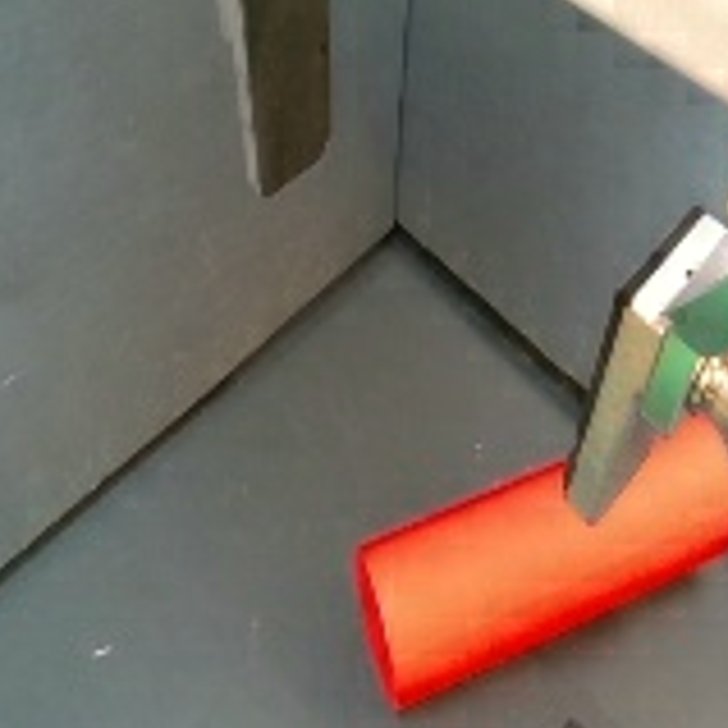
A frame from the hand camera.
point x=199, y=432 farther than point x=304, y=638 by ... 2.2 inches
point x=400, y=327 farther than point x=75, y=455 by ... 2.4 inches
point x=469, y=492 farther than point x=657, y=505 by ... 2.4 inches
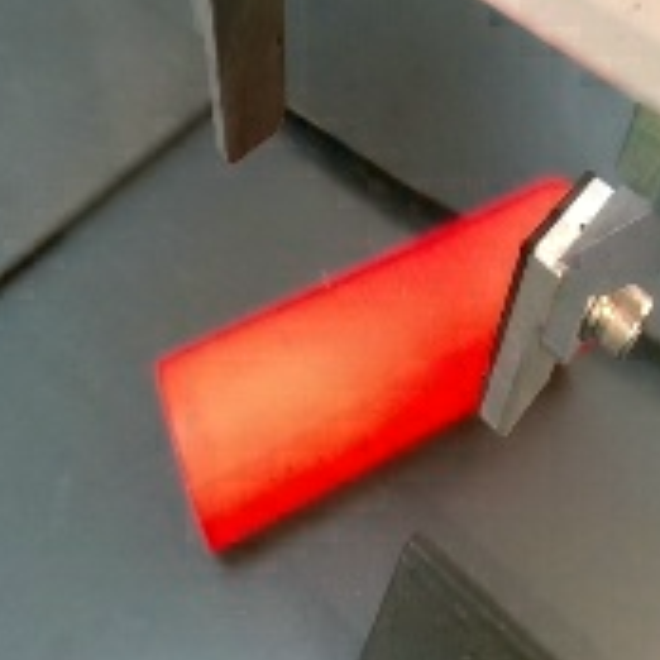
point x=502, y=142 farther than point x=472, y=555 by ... 2.5 inches
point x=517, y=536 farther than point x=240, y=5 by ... 2.4 inches
